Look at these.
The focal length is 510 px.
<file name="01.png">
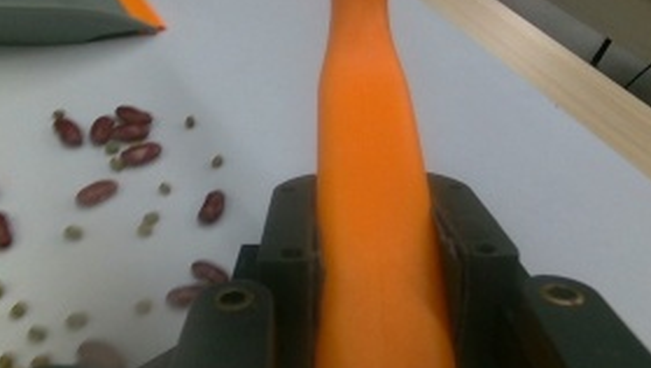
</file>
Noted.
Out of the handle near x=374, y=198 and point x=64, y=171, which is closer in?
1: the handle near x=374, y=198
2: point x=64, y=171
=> 1
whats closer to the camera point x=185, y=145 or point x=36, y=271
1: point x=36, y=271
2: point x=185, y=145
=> 1
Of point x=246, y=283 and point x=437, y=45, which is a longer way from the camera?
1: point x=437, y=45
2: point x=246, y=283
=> 1
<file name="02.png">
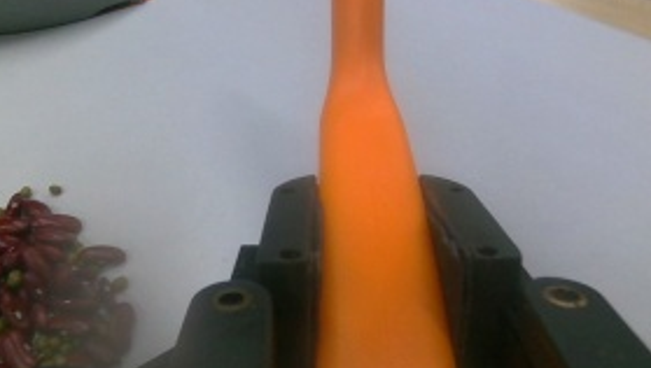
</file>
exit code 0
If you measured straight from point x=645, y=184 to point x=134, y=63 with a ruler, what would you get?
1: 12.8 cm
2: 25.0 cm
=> 2
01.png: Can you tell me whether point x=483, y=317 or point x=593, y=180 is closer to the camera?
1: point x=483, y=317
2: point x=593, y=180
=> 1
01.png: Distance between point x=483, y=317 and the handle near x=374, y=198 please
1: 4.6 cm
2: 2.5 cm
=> 2
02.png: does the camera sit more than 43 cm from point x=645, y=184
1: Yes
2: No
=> 2
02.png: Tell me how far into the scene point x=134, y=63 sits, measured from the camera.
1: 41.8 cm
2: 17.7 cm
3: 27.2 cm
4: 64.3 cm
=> 3
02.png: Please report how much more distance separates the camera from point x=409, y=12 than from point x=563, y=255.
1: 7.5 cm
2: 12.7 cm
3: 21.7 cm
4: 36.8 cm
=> 2
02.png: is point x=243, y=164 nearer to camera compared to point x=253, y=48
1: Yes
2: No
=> 1
